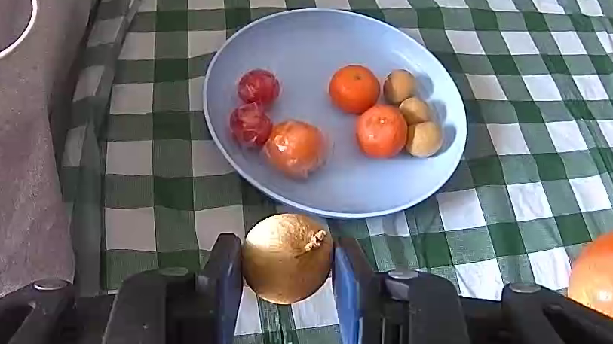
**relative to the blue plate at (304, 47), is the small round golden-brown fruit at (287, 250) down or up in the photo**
down

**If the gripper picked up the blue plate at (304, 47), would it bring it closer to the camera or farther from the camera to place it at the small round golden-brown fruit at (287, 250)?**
closer

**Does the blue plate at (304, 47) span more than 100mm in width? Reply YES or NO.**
YES

